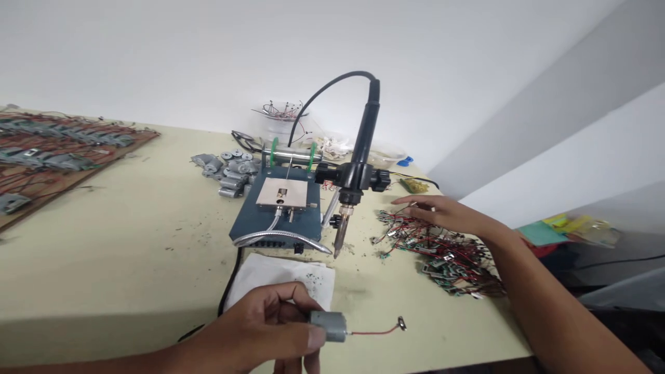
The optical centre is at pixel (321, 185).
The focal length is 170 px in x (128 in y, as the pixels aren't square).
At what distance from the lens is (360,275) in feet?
0.832

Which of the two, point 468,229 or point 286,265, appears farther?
point 468,229

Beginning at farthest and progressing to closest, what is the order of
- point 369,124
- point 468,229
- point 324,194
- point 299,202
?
point 324,194, point 468,229, point 299,202, point 369,124

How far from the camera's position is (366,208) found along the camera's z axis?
36.9 cm

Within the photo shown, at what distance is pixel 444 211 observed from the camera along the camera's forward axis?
28.6 centimetres

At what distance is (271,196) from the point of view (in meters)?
0.230

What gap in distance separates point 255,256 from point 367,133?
0.844 ft

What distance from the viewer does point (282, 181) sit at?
25.5cm

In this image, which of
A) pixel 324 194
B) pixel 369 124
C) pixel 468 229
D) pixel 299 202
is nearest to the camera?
pixel 369 124

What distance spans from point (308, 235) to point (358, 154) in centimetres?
15.2

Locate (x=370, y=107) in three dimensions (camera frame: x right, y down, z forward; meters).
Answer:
(0.043, -0.091, 0.149)

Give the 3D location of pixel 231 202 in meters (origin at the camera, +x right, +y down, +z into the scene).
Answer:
(-0.164, 0.043, 0.315)

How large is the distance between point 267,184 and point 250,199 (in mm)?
39

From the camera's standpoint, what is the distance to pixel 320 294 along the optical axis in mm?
218

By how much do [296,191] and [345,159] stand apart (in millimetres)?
308

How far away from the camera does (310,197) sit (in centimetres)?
24.8

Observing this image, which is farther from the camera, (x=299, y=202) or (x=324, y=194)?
(x=324, y=194)

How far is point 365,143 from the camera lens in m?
0.151

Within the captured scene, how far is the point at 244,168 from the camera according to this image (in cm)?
32.5

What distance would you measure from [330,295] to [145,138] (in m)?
0.593

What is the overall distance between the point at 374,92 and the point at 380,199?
1.014 feet

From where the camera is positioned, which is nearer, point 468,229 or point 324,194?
point 468,229

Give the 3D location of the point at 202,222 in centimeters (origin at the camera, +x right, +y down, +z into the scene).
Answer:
(-19.2, 8.2, 27.6)
